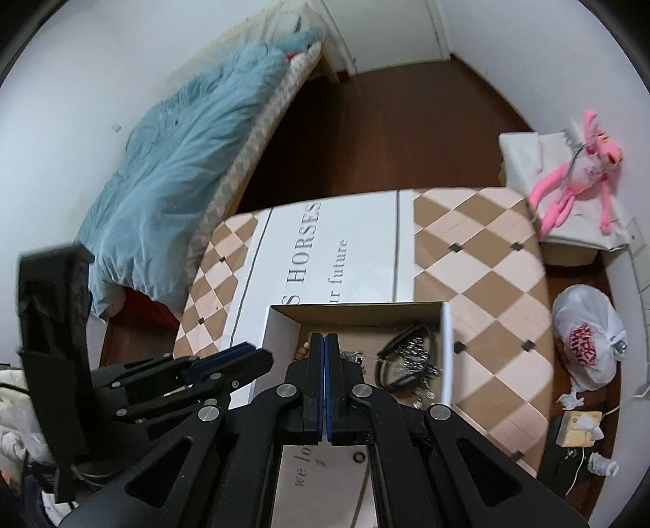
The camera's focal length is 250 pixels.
What distance is point (x=508, y=278) from the camera at? (Unit: millimetres) No need to be exact. Write numbers in words.
Answer:
Two hundred thirty-one millimetres.
Say the depth of point (x=188, y=147). (Unit: millimetres) No need to be exact. Write numbers in words.
Answer:
Five hundred thirty-seven millimetres.
Check whether the distance from the camera to point (x=440, y=208) exceeds 500 millimetres. Reply YES or NO.
Answer:
NO.
Determine whether point (x=229, y=315) is located at a distance greater than 830 millimetres from the camera. Reply YES or NO.
Answer:
NO.
Tell me the distance from the viewpoint to point (x=256, y=436). (Unit: millimetres) No need to be exact. Write numbers in words.
Answer:
Fifty-seven millimetres.
depth check: point (x=156, y=253) beyond point (x=464, y=265)? Reply YES or NO.
Answer:
YES.
How long would a straight line from point (x=229, y=315) to point (x=464, y=265) be? (Unit: millimetres) No need to be exact. Write numbers in words.
Answer:
Three hundred forty-two millimetres.
Measure point (x=156, y=253) to point (x=508, y=278), straight line. (Unit: millimetres) No need to be exact. Write numbers in words.
Answer:
Five hundred eighty-two millimetres.
